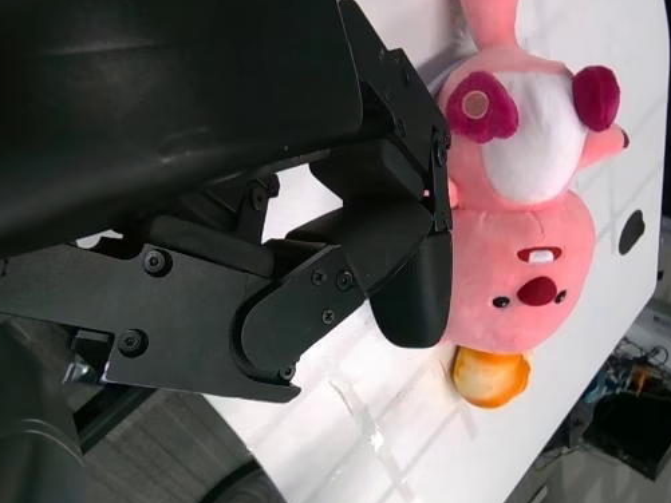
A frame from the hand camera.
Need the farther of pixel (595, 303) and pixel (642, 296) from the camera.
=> pixel (642, 296)
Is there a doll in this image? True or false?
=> true
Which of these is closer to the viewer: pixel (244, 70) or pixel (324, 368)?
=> pixel (244, 70)
